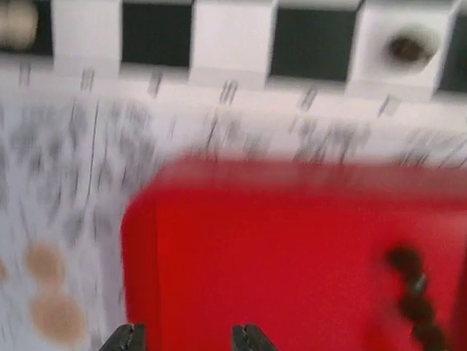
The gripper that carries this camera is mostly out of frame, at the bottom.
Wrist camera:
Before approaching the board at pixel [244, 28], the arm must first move 2.7 cm right and 5.3 cm up.
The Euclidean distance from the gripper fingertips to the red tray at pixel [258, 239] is 14.5 cm.
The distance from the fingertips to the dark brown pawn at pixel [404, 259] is 15.8 cm.
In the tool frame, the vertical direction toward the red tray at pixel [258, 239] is down.
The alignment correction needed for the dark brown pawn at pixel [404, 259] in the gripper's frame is 10.6 cm right and 4.9 cm down.
